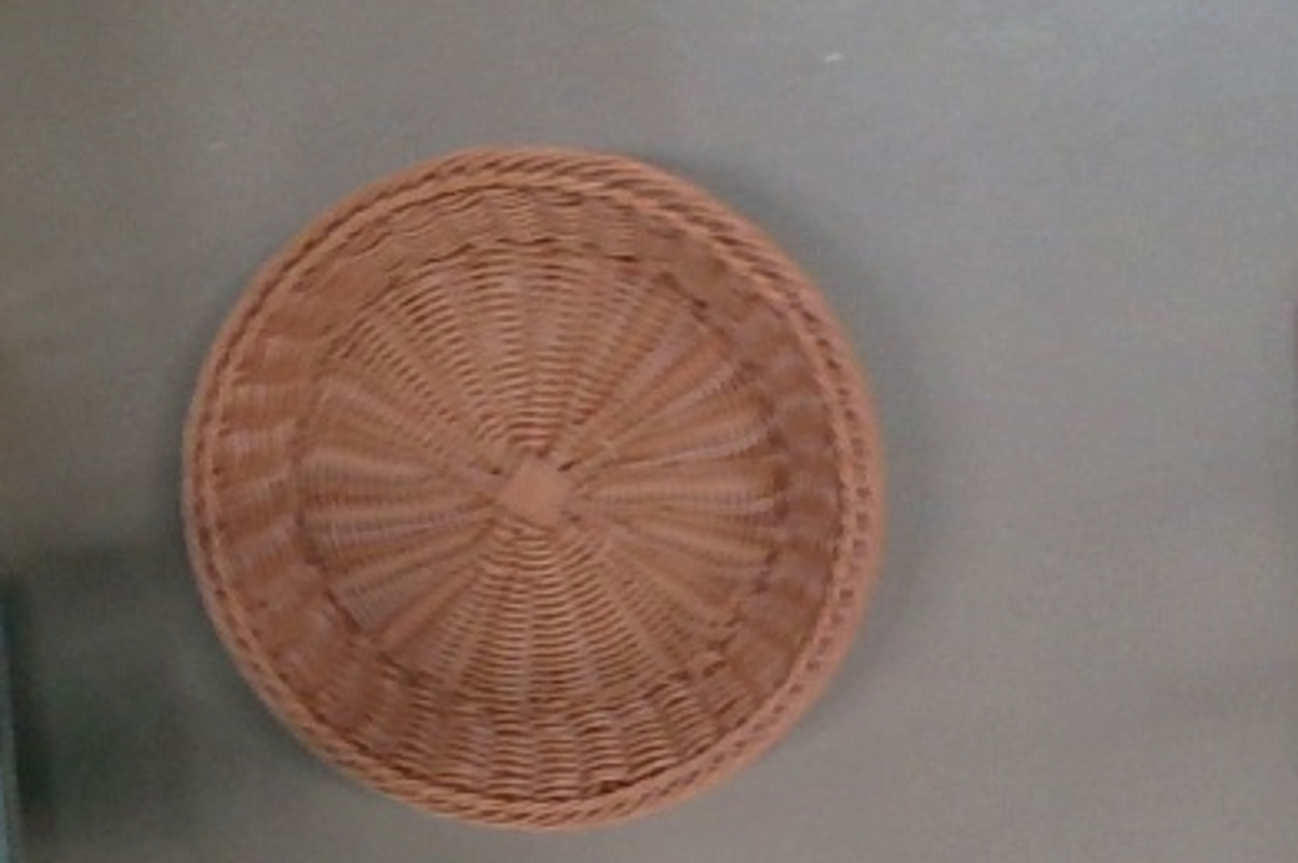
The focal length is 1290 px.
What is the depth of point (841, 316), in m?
0.568
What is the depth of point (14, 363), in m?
0.587
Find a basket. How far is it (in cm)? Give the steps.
Pixel: (532, 463)
Opposite edges: (187, 489), (881, 489)
Size in the image = 881 - 187 = 694 px
Real size: about 29.1 cm
Depth = focal length * real size / size in the image = 1290 * 29.1 / 694 = 54.1 cm
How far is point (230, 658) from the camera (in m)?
0.622
